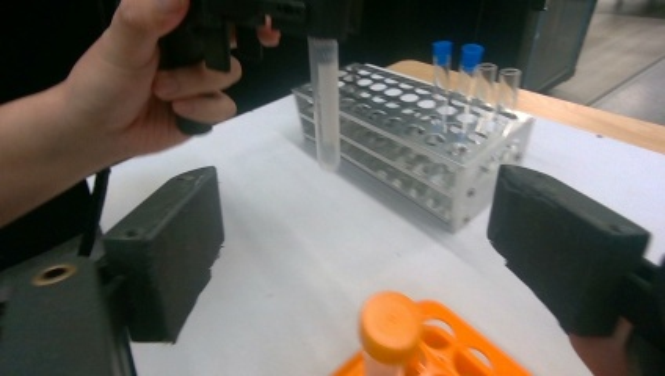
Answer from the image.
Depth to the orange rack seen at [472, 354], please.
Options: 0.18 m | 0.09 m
0.18 m
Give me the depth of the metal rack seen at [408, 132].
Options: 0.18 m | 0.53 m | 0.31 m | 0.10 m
0.31 m
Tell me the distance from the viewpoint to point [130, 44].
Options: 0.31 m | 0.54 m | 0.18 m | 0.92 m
0.18 m
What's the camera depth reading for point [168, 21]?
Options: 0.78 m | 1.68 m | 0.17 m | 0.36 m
0.17 m
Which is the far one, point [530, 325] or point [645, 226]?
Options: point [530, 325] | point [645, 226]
point [645, 226]
